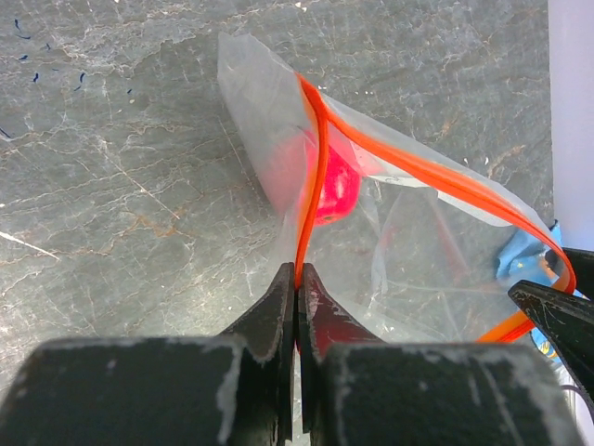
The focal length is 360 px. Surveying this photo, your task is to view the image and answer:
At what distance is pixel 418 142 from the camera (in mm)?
436

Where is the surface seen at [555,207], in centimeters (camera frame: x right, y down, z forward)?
(43.4, -2.5, 61.5)

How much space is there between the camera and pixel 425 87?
0.44m

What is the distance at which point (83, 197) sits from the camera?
26.4 cm

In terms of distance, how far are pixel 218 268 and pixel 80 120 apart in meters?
0.16

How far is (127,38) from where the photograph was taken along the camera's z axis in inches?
10.76

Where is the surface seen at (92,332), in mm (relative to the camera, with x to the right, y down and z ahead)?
(-159, 83, 272)

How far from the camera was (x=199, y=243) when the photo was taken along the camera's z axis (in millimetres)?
310

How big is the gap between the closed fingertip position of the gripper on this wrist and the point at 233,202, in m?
0.19

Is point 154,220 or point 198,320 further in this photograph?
point 198,320

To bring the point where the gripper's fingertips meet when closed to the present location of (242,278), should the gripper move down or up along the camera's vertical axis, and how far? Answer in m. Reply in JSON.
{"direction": "down", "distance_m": 0.032}

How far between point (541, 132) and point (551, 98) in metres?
0.07

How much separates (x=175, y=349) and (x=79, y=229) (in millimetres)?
277

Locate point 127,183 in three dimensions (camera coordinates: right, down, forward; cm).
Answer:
(-13.6, -3.0, 27.9)

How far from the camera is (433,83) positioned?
0.45 metres

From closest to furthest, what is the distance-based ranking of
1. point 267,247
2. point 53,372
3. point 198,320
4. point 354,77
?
1. point 53,372
2. point 198,320
3. point 267,247
4. point 354,77

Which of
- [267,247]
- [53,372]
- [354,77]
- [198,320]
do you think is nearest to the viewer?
[53,372]

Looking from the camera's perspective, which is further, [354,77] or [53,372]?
[354,77]

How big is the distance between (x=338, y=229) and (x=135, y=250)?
0.20 metres

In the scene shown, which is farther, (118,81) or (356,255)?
(356,255)

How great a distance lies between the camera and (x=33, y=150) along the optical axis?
0.813 feet

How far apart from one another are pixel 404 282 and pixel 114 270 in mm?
314

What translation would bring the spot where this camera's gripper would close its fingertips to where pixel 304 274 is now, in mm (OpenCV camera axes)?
(3, -1, -21)

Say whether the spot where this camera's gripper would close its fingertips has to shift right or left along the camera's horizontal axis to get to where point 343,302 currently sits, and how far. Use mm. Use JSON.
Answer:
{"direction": "right", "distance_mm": 47}

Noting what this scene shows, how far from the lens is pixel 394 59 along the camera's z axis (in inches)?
16.20

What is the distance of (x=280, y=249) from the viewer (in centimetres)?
35.0
